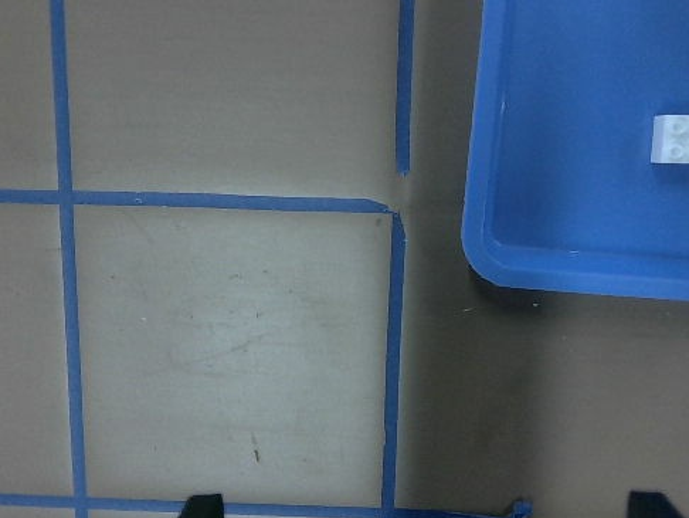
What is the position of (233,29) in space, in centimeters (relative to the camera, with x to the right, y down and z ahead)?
(-7.6, -15.8, 45.7)

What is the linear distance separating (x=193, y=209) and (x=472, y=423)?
0.860 feet

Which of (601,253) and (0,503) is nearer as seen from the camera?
(601,253)

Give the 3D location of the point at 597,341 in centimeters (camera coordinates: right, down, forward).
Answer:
(18.7, 6.1, 47.6)

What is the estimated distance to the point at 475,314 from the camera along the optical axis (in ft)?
1.57

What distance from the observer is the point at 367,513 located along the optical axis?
0.51 m

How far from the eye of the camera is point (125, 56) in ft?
1.53

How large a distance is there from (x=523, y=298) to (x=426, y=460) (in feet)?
0.48

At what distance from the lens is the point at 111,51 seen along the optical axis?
1.529 ft

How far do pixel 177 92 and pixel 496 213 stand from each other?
241 mm

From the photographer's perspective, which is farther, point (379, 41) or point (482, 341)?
point (482, 341)

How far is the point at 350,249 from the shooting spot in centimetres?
47.8

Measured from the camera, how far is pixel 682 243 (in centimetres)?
45.9

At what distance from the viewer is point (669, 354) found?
0.47 m

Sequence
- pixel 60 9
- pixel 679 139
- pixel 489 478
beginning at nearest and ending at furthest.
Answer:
pixel 679 139, pixel 60 9, pixel 489 478

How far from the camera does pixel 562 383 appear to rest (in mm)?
484

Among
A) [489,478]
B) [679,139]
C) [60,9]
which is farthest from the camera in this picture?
[489,478]

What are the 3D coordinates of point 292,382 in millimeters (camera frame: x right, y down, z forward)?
(-39, 93, 499)

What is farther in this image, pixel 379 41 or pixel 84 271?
pixel 84 271

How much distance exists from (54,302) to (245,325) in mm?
144

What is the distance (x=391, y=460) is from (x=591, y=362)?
0.17 m

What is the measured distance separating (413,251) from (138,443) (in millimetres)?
259

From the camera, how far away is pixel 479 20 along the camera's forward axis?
0.44m
